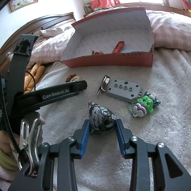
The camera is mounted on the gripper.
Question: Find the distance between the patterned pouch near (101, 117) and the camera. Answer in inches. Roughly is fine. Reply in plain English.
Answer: That's 4 in.

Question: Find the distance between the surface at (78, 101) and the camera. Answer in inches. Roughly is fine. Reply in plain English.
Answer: That's 7 in.

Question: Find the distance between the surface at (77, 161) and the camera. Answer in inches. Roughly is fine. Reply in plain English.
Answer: That's 4 in.

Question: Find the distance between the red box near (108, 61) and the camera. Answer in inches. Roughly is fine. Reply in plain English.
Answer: That's 8 in.

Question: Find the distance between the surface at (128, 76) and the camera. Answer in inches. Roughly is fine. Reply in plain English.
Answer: That's 7 in.

